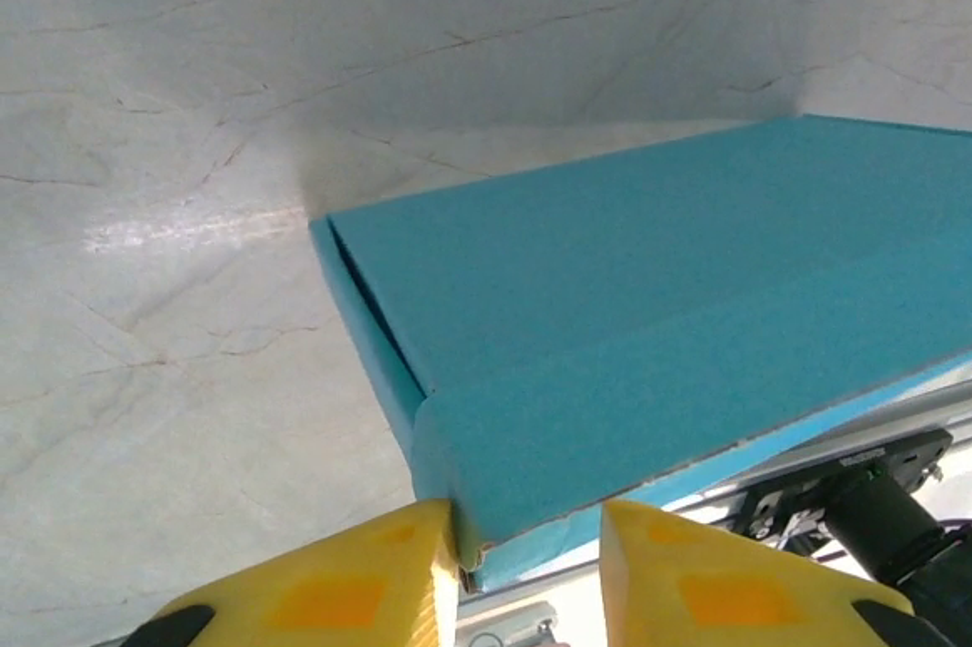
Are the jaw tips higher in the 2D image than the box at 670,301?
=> No.
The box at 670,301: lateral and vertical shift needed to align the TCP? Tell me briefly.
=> 2.8cm to the right and 1.2cm up in the gripper's frame.
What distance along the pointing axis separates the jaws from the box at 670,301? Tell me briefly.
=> Approx. 4.8cm.
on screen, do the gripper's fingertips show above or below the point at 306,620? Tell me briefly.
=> The gripper's fingertips appear above the point at 306,620 in the image.
